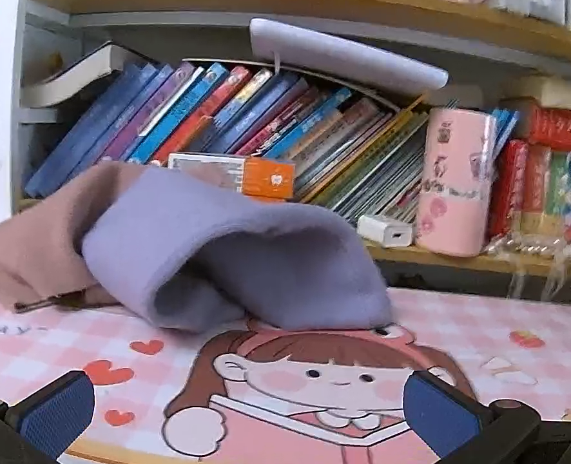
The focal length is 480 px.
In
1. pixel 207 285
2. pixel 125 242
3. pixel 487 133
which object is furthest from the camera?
pixel 487 133

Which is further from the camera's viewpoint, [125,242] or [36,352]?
[125,242]

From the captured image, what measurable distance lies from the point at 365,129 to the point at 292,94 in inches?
3.84

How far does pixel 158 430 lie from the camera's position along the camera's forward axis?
231 millimetres

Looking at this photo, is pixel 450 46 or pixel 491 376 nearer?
pixel 491 376

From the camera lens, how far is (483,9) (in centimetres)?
47.2

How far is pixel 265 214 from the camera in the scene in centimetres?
32.9

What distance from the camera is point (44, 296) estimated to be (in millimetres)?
357

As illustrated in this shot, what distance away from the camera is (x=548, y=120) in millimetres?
571

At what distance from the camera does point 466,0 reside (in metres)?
0.475

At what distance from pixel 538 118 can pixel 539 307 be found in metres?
0.256

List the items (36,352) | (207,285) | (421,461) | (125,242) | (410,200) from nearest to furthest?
(421,461) → (36,352) → (125,242) → (207,285) → (410,200)

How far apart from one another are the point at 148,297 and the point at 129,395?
6.3cm

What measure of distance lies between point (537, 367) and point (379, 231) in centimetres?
23.9

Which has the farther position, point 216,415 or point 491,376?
point 491,376

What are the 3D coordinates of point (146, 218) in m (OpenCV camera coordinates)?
(-0.105, -0.011, 0.357)

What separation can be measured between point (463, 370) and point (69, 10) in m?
0.639

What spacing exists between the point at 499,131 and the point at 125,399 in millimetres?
528

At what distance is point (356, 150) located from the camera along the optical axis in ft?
1.877

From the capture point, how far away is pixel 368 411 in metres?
0.273

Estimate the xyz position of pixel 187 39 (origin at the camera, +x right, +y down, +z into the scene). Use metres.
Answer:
(-0.137, -0.280, 0.648)

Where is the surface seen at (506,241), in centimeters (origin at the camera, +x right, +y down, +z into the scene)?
(27.8, 0.9, 55.9)

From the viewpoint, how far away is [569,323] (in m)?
0.447
